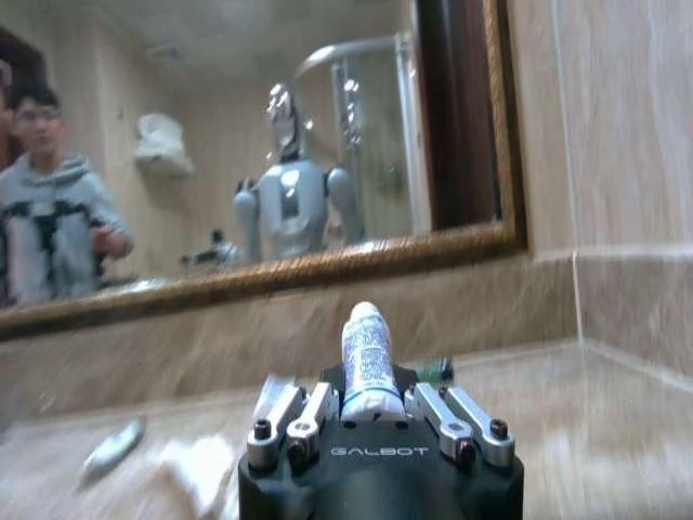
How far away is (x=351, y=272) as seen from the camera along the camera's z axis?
0.650m

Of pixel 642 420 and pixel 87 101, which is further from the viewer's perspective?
pixel 87 101

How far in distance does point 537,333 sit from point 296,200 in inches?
41.34

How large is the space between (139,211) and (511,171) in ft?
8.540

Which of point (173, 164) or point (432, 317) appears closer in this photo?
point (432, 317)

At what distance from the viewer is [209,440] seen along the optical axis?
49.8cm

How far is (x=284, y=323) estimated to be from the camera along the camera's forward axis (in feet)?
2.165

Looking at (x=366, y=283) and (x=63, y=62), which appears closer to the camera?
(x=366, y=283)

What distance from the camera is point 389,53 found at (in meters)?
2.476

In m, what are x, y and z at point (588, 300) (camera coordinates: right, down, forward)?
(0.412, 0.045, 0.605)

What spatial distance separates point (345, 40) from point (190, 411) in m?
2.618

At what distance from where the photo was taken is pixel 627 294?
51.0cm

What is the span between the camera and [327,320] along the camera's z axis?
2.158ft

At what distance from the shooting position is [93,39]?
2.217 metres

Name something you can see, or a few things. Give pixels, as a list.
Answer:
- small white tube [368, 361]

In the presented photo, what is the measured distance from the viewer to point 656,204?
18.28 inches

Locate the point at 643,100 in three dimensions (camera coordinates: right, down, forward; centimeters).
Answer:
(39.6, -16.7, 47.1)

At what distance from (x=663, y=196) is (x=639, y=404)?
8.11 inches
